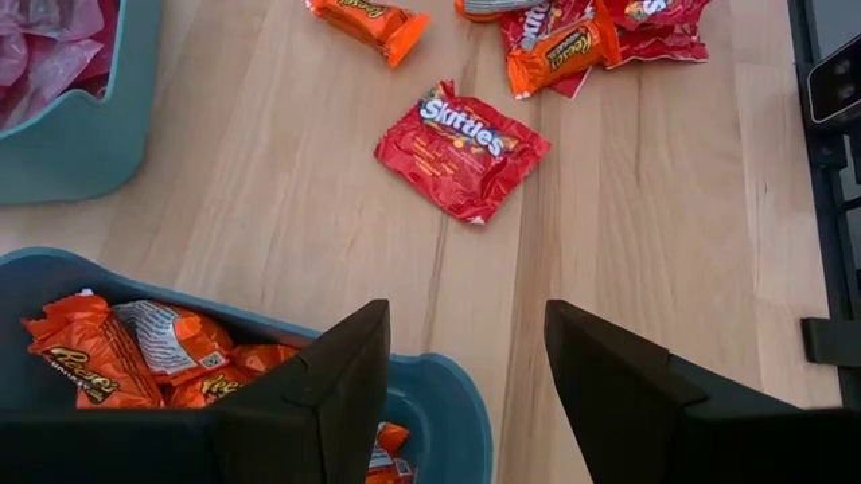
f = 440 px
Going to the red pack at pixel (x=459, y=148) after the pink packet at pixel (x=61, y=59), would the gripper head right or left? right
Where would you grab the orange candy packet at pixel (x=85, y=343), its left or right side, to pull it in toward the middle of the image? right
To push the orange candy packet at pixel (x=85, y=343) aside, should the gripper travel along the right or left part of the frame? left
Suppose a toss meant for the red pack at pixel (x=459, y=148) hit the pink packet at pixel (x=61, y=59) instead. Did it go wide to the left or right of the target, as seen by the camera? left
